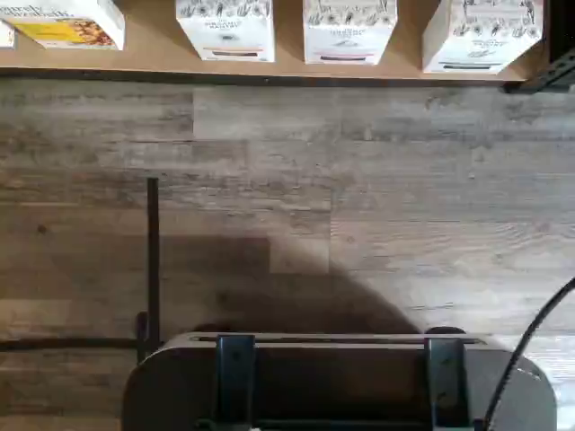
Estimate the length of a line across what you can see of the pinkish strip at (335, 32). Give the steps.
Physical span ≈ 11.8 cm
Edge pixels: (304, 32), (392, 32)
Span in the image = 392 − 304 = 88 px
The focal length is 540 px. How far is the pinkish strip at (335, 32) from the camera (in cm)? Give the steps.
Distance from the camera = focal length × physical span ÷ span in the image = 540 × 11.8 ÷ 88 = 72.4 cm
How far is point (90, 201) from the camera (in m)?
0.971
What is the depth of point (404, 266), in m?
0.956
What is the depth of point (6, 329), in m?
0.974
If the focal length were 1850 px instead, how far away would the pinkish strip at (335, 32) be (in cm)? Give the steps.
Distance from the camera = focal length × physical span ÷ span in the image = 1850 × 11.8 ÷ 88 = 248.1 cm
